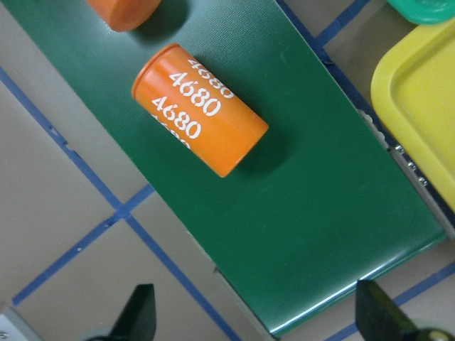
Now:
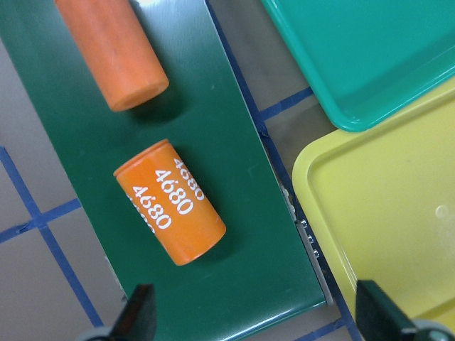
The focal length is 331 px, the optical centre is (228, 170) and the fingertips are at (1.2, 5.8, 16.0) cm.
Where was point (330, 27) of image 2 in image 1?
out of view
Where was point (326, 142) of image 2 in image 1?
[407, 45]
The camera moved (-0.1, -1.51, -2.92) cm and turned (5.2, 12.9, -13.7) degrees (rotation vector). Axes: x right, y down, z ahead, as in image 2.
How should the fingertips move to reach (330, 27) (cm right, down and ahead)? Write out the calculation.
Match in image 1: out of view, so can't triangulate
Depth ≈ 31.5 cm
Right of the camera = (x − centre x) × depth / focal length = (330 − 228) × 31.5 / 331 = 9.7 cm
Down from the camera = (y − centre y) × depth / focal length = (27 − 170) × 31.5 / 331 = -13.6 cm
Offset = (right, down, depth) − fingertips = (9.7, -13.6, 31.5) − (1.2, 5.8, 16.0) = (8.5, -19.4, 15.5) cm
Is that point where the fingertips would close? no
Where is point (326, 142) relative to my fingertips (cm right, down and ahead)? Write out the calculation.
Match in image 1: (407, 45)
Lens distortion: small
Corrected for the turn = (407, 45) rotated by (-5.2, -12.9, 13.7) degrees = (335, 120)
Disparity in y = 120 − 142 = -22 px
Pixels from centre = 120 − 170 = -50 px
Depth = (focal length × move down − pixels from centre × move ahead) / disparity = (331 × (-1.51) − (-50) × (-2.92)) / (-22) = (-499.81 − 146) / (-22) = -645.81 / (-22) = 29.4 cm
Right of the camera = (x − centre x) × depth / focal length = (326 − 228) × 29.4 / 331 = 8.7 cm
Down from the camera = (y − centre y) × depth / focal length = (142 − 170) × 29.4 / 331 = -2.5 cm
Offset = (right, down, depth) − fingertips = (8.7, -2.5, 29.4) − (1.2, 5.8, 16.0) = (7.5, -8.3, 13.4) cm
Is that point where the fingertips would close? no
